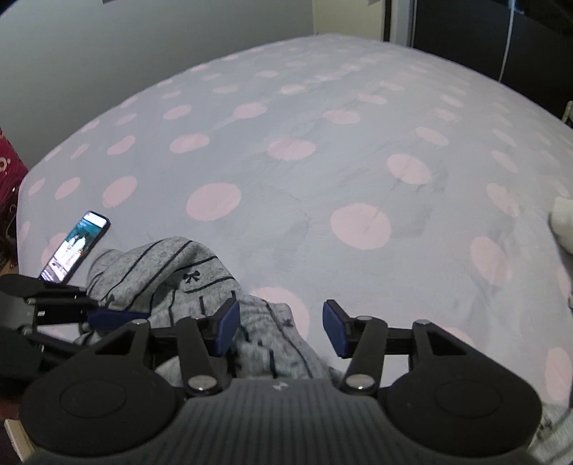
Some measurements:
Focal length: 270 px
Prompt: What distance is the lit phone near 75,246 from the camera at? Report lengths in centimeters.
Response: 29.2 cm.

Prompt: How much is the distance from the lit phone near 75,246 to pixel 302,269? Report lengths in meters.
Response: 0.312 m.

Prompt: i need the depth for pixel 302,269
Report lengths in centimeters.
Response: 26.4 cm.

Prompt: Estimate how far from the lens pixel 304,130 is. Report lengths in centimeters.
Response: 42.8 cm.

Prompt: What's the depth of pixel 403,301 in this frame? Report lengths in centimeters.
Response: 23.6 cm.

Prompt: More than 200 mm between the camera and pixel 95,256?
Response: Yep.

